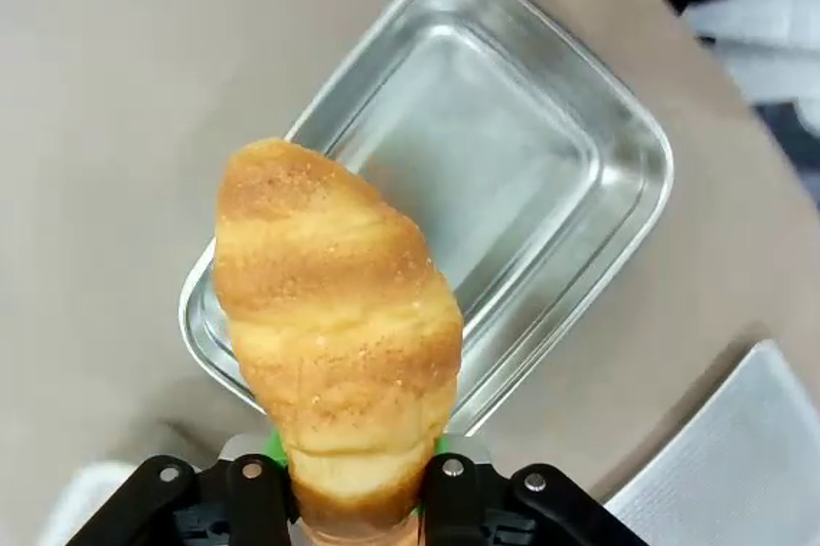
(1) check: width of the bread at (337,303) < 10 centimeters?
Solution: Yes.
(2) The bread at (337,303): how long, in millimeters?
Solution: Roughly 85 millimeters.
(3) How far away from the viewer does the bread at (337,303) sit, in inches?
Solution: Roughly 3.9 inches.
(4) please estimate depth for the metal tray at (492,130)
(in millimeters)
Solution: About 222 millimeters from the camera.
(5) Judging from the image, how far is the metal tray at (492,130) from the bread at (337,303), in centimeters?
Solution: Approximately 15.1 centimeters.
